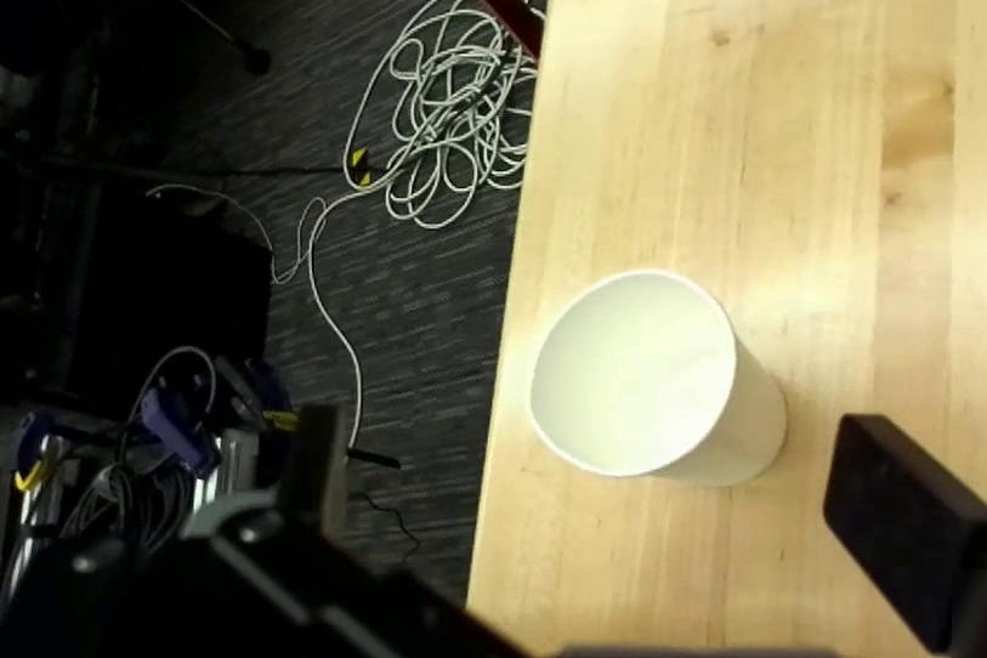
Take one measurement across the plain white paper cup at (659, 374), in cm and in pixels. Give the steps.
True size ≈ 9.3 cm
Endpoints: (535, 364), (777, 385)
Size in the image = √((777 − 535)² + (385 − 364)²) = 243 px
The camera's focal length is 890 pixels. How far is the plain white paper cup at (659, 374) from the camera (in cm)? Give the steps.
Depth = focal length × true size ÷ size in the image = 890 × 9.3 ÷ 243 = 34.1 cm
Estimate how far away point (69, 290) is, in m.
2.163
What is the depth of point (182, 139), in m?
2.853
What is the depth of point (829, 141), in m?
0.393
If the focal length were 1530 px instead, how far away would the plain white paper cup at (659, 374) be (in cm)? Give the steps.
Depth = focal length × true size ÷ size in the image = 1530 × 9.3 ÷ 243 = 58.6 cm
